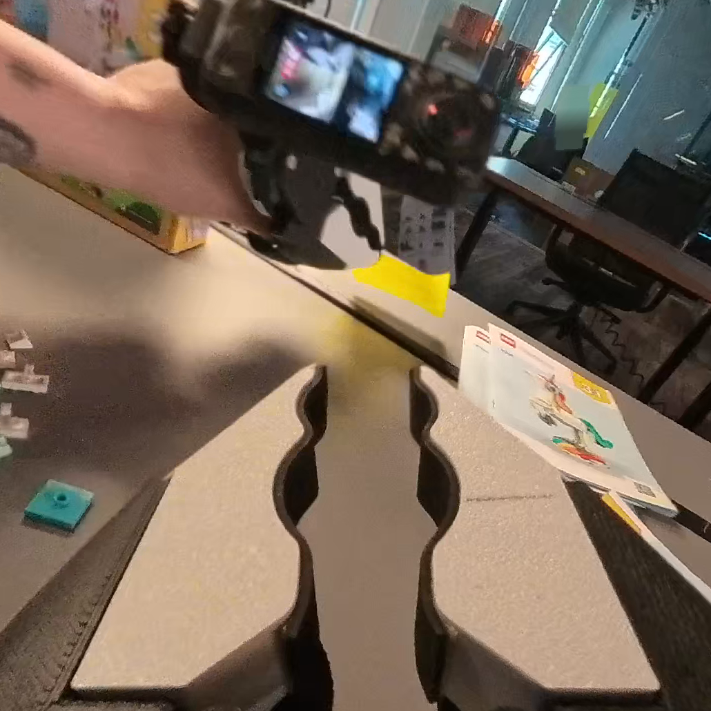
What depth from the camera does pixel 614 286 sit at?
8.691ft

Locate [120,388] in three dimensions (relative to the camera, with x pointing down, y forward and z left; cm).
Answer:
(1.8, 26.0, 10.8)

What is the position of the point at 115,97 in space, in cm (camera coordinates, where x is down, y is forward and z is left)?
(-10.2, 24.5, 9.8)

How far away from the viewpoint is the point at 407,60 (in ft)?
0.710

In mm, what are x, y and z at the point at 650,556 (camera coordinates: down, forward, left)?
(30, 76, -43)

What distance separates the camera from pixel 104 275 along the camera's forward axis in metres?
0.340

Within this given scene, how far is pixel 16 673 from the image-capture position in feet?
0.204

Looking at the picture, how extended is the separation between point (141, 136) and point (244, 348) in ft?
0.393

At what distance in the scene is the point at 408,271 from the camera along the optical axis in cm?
39.8

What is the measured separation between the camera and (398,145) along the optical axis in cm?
21.5

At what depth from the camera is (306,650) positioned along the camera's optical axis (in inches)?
6.96

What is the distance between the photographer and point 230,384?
0.959 ft

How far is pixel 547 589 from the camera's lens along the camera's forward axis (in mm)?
71
